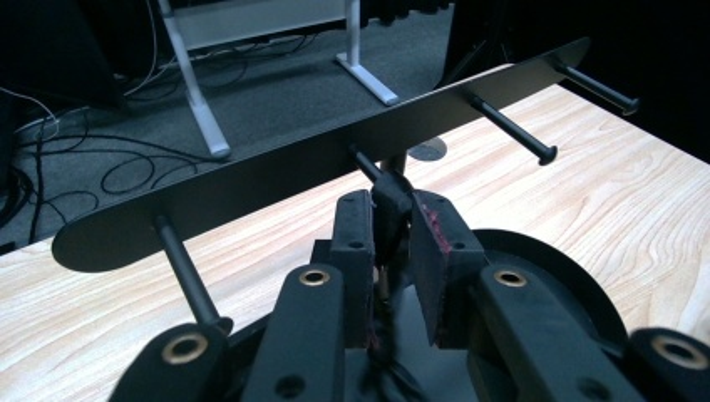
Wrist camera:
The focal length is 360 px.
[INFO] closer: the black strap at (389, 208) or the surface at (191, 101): black strap at (389, 208)
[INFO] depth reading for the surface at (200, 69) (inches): 71
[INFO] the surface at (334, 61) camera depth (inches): 74
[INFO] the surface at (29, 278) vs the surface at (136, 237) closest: surface at (136, 237)
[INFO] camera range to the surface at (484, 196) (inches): 14
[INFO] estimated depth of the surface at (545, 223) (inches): 14
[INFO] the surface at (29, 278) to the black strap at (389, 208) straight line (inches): 14
